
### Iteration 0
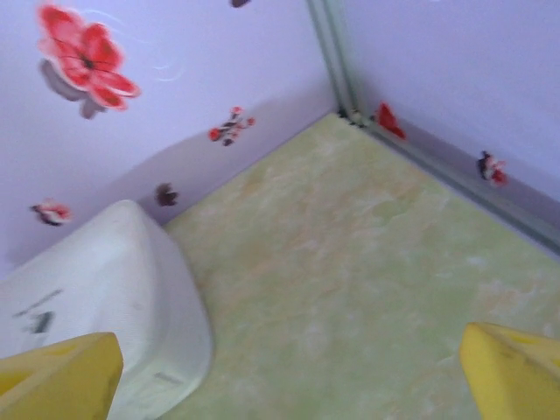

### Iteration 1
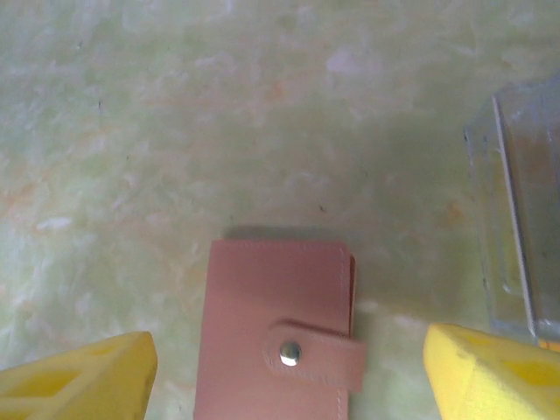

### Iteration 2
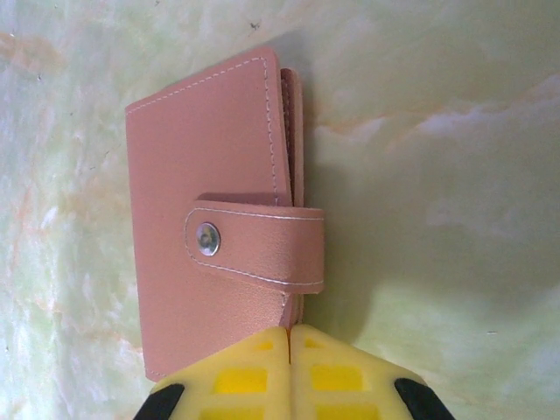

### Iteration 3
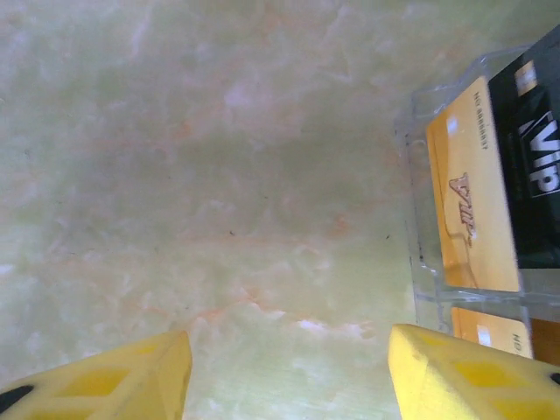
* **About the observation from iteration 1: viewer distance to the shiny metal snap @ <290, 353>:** 15.6 cm
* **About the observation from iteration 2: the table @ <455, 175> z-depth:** 7.9 cm
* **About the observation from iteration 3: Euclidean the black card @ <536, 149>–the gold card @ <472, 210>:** 3.3 cm
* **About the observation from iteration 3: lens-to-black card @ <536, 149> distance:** 12.6 cm
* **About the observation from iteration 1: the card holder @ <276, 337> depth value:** 16.0 cm
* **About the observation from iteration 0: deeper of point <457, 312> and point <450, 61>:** point <450, 61>
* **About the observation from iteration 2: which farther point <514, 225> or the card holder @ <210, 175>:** the card holder @ <210, 175>
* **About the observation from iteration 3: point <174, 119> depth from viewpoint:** 23.2 cm
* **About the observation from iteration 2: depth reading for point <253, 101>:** 9.6 cm
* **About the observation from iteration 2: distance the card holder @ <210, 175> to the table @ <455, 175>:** 6.9 cm
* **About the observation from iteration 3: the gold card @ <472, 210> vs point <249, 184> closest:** the gold card @ <472, 210>
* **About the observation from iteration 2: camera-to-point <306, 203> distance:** 10.3 cm
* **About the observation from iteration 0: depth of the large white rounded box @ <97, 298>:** 31.3 cm
